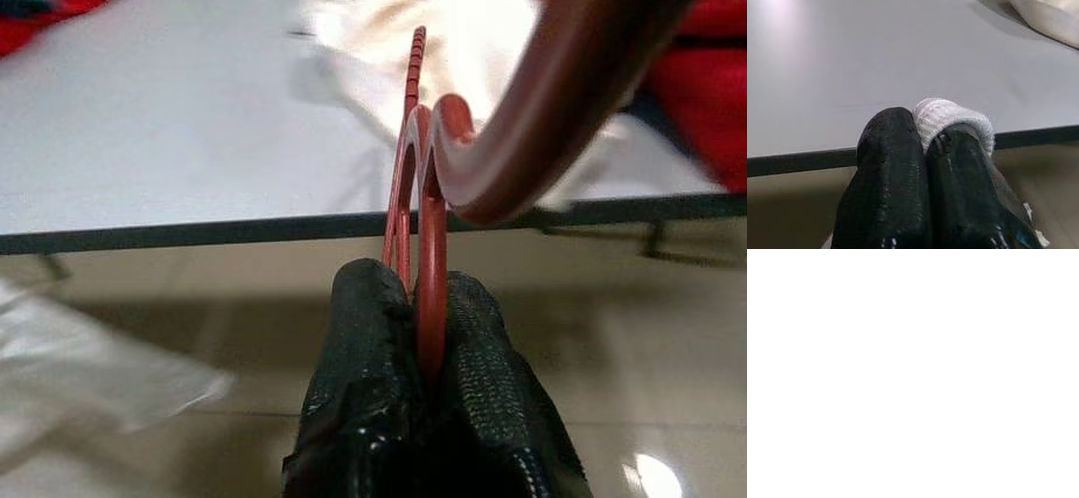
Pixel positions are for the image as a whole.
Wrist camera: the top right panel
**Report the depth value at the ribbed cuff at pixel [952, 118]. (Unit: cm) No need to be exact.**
Close to 8 cm.

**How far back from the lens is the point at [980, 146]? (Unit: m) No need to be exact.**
It's roughly 0.08 m from the lens.

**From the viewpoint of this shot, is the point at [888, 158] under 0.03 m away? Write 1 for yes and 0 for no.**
0

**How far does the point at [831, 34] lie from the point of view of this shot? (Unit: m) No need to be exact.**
Close to 0.32 m.

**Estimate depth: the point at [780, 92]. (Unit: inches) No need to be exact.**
The point at [780, 92] sits about 10 in away.

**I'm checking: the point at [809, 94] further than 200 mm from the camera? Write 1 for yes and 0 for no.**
1

